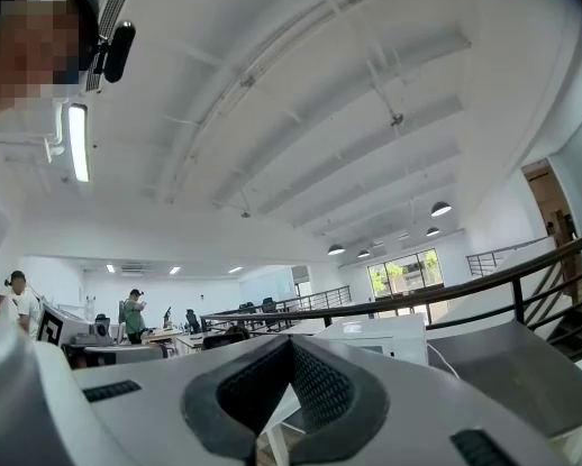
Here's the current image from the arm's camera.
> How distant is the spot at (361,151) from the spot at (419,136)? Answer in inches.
The distance is about 56 in.
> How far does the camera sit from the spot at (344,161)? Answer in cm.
About 368 cm from the camera.
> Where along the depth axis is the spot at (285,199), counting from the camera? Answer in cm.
The depth is 461 cm.
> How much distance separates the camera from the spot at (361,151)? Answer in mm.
3429 mm, roughly.
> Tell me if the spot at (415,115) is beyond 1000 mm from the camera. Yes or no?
Yes.
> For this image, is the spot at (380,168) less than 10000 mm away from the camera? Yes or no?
Yes.
